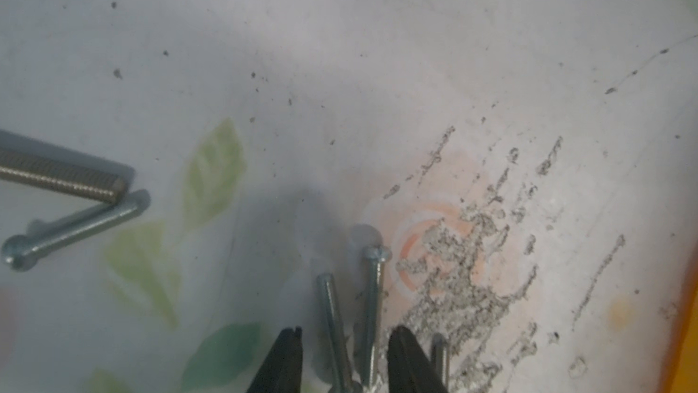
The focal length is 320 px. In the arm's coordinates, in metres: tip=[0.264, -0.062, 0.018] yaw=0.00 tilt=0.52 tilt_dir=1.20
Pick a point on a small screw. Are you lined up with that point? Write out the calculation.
Small screw: at (24, 248)
Spot straight below the gripper: (339, 316)
Offset right in the image ≈ -0.089 m
Offset up in the image ≈ 0.026 m
Image right, in the arm's axes = (cos(yaw), sin(yaw)) = (cos(0.00), sin(0.00)) = (1.000, 0.000)
Image up, in the arm's axes = (-sin(yaw), cos(yaw)) = (0.000, 1.000)
Move = offset right × image right + offset up × image up = -0.089 × (1.000, 0.000) + 0.026 × (0.000, 1.000) = (-0.089, 0.026) m
New position = tip + move = (0.264, -0.062) + (-0.089, 0.026) = (0.175, -0.036) m
Distance to move = √((-0.089)² + 0.026²) = 0.093 m
Lined up (within 0.02 m)? 0.093 ≥ 0.02, so no
